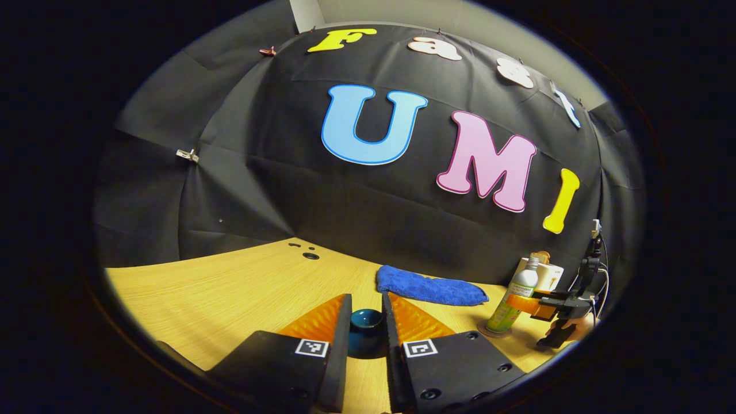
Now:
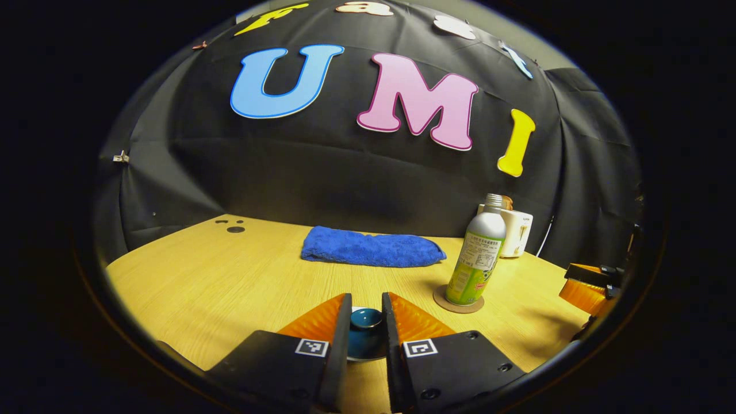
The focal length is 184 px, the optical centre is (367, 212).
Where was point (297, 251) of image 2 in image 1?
[372, 284]
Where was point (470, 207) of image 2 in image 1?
[513, 260]
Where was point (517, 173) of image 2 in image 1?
[558, 231]
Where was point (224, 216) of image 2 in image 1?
[295, 239]
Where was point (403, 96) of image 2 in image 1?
[476, 160]
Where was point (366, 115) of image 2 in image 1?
[444, 176]
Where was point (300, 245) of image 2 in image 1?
[373, 279]
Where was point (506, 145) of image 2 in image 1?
[553, 205]
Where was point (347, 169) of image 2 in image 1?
[422, 220]
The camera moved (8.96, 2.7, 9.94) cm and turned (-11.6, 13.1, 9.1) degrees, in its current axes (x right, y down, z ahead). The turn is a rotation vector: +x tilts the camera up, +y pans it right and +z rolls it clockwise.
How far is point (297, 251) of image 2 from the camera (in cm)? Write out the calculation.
In image 1: (372, 284)
Lens distortion: too large to triangulate
Depth: about 38.6 cm
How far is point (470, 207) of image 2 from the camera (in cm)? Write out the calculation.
In image 1: (513, 260)
Lens distortion: too large to triangulate
Depth: about 56.0 cm
